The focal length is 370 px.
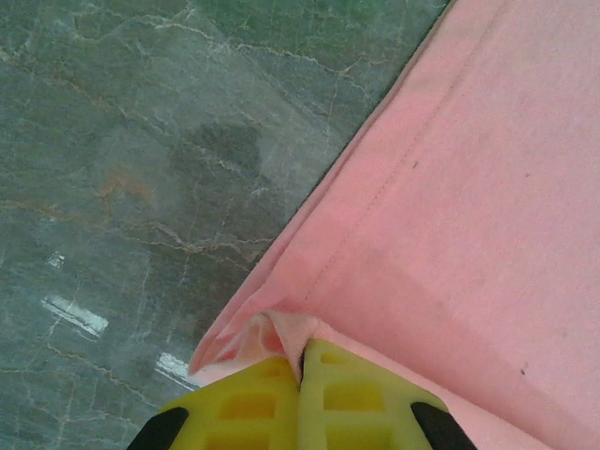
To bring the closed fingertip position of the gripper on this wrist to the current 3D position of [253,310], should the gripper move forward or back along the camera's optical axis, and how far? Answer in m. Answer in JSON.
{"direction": "forward", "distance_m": 0.046}

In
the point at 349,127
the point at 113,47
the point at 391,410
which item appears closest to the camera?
the point at 391,410

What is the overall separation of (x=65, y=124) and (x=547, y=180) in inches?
7.39

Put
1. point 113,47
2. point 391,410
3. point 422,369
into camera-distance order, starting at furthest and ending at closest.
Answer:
1. point 422,369
2. point 113,47
3. point 391,410

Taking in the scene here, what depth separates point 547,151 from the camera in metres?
0.15

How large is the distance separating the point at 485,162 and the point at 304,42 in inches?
3.40

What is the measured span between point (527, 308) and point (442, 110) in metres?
0.10

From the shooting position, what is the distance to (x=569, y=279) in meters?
0.17

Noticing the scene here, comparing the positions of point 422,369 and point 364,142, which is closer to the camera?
point 364,142

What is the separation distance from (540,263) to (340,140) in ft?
0.36

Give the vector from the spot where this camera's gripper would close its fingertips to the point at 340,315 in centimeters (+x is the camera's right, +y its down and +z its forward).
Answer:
(1.7, 0.1, 5.5)

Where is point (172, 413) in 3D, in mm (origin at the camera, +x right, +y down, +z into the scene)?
(-21, 32, 62)

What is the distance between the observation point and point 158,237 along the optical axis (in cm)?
13.0

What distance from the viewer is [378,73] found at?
136 millimetres

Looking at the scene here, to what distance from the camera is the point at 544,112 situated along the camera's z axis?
152mm

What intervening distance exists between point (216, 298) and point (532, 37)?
161mm

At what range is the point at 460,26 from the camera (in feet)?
0.46

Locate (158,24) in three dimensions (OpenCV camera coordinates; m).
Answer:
(-0.044, -0.065, 0.118)

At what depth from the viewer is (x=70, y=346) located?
0.13 meters

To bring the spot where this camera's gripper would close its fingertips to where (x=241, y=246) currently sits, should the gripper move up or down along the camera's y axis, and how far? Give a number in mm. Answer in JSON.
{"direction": "up", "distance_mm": 27}

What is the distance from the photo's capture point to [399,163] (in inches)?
5.58

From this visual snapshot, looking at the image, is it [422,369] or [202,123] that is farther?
[422,369]

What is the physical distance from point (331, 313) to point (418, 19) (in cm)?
11.6

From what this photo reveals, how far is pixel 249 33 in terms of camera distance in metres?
0.12

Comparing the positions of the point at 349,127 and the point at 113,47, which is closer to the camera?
the point at 113,47

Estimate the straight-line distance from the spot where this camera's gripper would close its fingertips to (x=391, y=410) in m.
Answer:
0.04

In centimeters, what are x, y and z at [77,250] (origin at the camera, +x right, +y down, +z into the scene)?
(-7.5, 0.8, 12.5)
